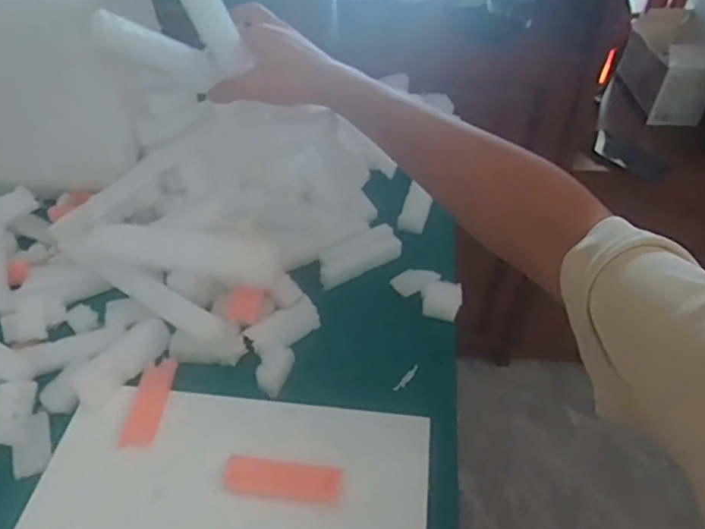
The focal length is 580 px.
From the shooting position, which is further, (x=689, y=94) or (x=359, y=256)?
(x=689, y=94)

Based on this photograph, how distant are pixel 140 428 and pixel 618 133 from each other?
1007 mm

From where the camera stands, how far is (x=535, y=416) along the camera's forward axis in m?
1.295

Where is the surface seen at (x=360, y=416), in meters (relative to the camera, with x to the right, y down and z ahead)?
(0.007, 0.126, 0.489)

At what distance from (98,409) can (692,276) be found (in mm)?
453

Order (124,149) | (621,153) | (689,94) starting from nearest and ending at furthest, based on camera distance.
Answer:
(124,149), (689,94), (621,153)

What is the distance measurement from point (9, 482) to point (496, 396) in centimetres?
105.3

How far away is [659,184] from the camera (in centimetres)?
115.0

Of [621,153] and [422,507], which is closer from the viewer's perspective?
[422,507]

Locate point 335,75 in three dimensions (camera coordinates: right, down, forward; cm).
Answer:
(-1.4, -15.2, 45.9)

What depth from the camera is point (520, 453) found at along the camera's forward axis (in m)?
1.250

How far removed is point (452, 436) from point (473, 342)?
92.6 cm

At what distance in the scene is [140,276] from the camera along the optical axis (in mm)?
550

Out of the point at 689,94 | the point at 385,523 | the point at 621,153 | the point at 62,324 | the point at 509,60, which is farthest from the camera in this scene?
the point at 621,153

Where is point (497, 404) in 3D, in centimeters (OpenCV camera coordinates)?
(32.6, 31.3, 131.3)

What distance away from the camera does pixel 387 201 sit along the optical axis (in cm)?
66.5

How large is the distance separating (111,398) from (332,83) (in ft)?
1.065

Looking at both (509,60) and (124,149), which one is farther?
(509,60)

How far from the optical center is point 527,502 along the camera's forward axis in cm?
117.7

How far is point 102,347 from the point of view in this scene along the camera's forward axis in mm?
536

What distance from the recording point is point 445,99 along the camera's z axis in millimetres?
810

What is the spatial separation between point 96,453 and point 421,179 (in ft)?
1.105

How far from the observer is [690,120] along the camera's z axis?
1.102 meters
